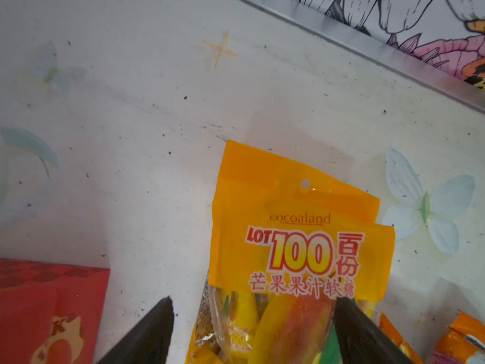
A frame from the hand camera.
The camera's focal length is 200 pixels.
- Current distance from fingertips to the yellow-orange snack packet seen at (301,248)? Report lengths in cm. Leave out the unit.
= 5.8
